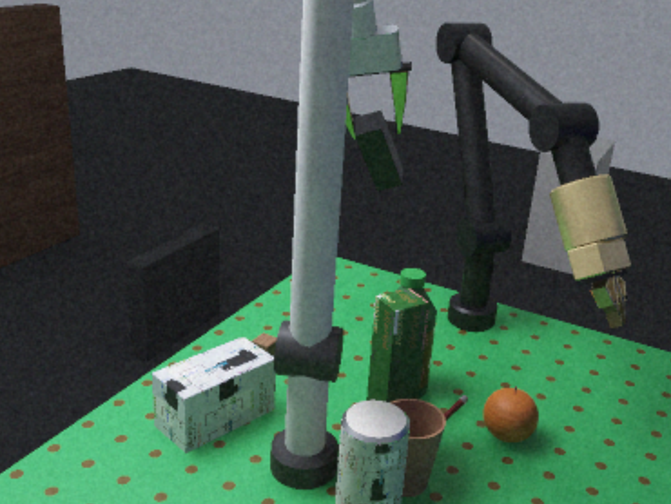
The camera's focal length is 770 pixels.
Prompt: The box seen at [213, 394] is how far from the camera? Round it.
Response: 0.86 meters.

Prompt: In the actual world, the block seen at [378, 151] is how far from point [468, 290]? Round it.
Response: 0.26 meters.

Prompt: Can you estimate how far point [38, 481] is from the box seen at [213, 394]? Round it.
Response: 0.19 meters.

